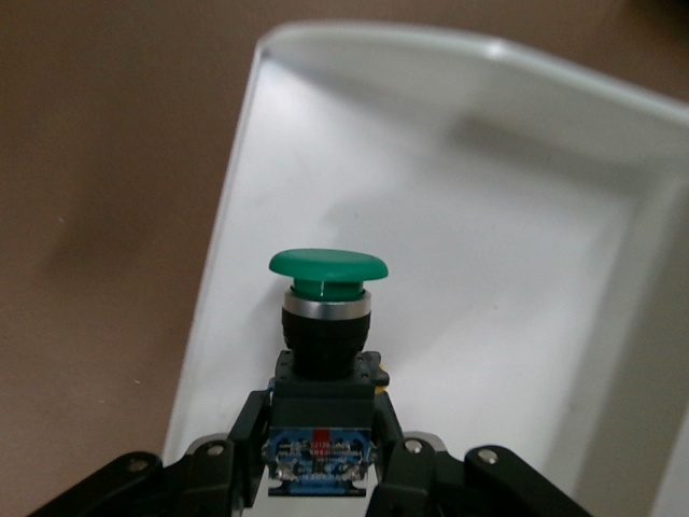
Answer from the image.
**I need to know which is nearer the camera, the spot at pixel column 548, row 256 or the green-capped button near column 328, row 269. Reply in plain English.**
Of the spot at pixel column 548, row 256 and the green-capped button near column 328, row 269, nearest the camera position is the green-capped button near column 328, row 269.

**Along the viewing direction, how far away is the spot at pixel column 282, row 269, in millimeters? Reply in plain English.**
The spot at pixel column 282, row 269 lies at roughly 133 mm from the camera.

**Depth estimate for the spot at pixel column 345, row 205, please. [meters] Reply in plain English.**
The spot at pixel column 345, row 205 lies at roughly 0.189 m from the camera.

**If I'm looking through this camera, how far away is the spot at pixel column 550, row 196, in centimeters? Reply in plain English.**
The spot at pixel column 550, row 196 is at a depth of 20.2 cm.

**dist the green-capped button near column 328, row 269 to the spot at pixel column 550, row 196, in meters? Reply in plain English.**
The green-capped button near column 328, row 269 and the spot at pixel column 550, row 196 sit about 0.132 m from each other.

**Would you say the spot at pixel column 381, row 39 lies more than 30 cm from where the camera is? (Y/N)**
N

